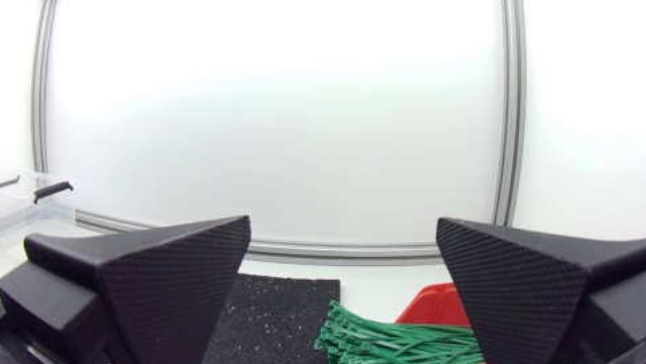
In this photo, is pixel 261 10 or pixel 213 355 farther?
pixel 261 10

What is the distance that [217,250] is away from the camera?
0.093 meters

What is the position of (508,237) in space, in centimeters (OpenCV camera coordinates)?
(4.9, 1.6, 6.9)

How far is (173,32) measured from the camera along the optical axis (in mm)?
576

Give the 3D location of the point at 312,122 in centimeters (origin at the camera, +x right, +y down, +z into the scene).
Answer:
(-2.2, -12.1, 61.4)

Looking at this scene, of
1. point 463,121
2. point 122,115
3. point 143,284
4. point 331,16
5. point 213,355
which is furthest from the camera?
point 122,115

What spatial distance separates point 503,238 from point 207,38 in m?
0.673

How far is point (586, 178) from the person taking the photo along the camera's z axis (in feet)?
1.151

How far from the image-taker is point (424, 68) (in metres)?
0.573

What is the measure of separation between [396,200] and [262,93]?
0.363 m

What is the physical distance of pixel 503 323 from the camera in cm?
6.7

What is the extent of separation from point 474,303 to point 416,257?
0.582 meters

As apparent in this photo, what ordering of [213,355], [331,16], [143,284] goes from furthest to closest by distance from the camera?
[331,16] → [213,355] → [143,284]

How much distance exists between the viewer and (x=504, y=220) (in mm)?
600

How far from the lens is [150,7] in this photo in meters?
0.563

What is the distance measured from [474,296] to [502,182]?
61.3 centimetres

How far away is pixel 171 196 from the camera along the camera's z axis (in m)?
0.675

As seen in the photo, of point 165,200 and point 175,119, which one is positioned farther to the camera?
point 165,200

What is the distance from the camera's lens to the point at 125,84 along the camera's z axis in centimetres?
61.5

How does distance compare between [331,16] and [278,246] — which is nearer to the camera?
[331,16]

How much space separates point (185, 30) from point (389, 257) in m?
0.679

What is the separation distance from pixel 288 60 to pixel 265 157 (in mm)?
207

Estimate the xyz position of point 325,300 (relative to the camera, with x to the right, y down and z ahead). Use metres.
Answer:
(0.002, 0.202, 0.491)
